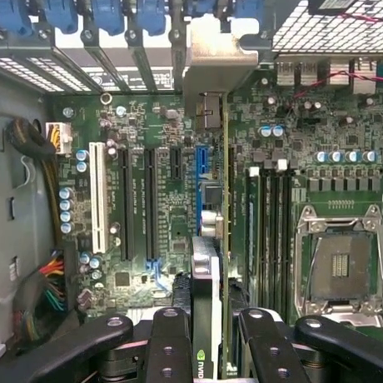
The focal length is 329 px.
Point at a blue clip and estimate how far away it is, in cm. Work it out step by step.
Location: (109, 12)
Edge pixels: (93, 16), (121, 12)
Span in pixels = sqrt((121 - 93)**2 + (16 - 12)**2) = 28 px
Real span ~ 1.2 cm
Depth = focal length * real span / span in pixels = 329 * 1.2 / 28 = 14.1 cm
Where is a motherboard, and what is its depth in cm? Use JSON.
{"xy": [149, 125], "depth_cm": 26.2}
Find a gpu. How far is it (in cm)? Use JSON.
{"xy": [205, 300], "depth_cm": 12.6}
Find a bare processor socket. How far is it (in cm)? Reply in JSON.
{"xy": [340, 266], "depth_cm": 27.5}
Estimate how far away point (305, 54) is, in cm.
22.7
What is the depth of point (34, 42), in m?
0.150
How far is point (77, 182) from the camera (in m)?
0.262
